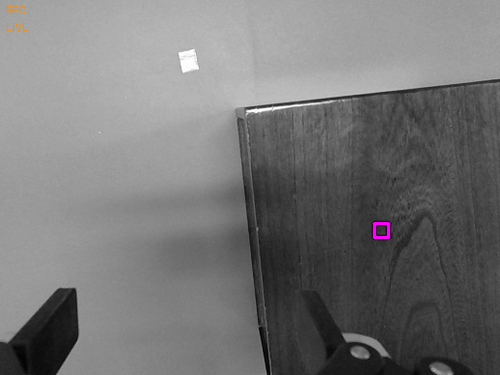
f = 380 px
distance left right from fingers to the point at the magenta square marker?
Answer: 16.8 centimetres right
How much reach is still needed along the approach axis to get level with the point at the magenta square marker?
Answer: 18.1 centimetres
